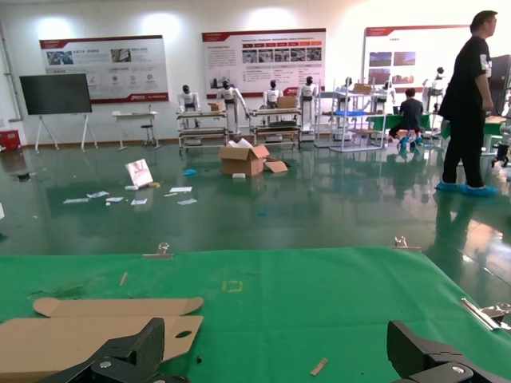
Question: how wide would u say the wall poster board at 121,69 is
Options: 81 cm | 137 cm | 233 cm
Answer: 137 cm

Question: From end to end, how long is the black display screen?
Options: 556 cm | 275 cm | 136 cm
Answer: 136 cm

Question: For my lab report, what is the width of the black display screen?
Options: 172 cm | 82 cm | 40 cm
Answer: 82 cm

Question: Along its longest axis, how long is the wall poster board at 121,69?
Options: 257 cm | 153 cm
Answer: 257 cm

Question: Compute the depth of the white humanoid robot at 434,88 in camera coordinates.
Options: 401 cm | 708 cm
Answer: 708 cm

